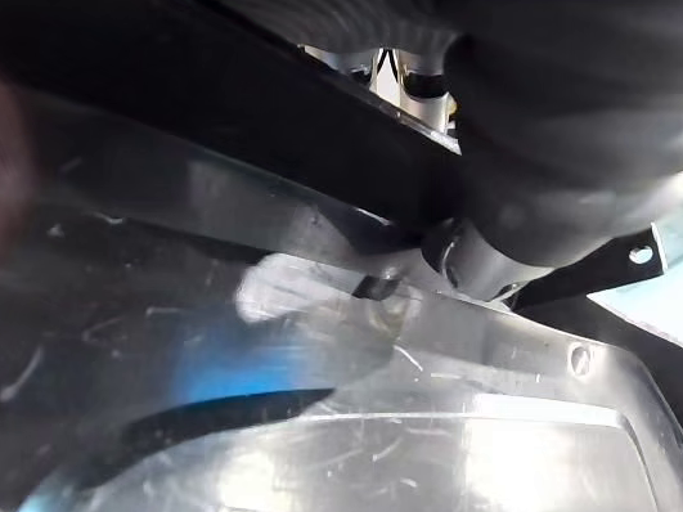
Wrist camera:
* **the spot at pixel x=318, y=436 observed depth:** 0.100 m
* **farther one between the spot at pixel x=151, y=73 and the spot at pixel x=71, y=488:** The spot at pixel x=151, y=73
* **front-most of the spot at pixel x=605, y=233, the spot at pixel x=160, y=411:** The spot at pixel x=605, y=233
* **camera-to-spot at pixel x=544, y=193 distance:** 0.066 m
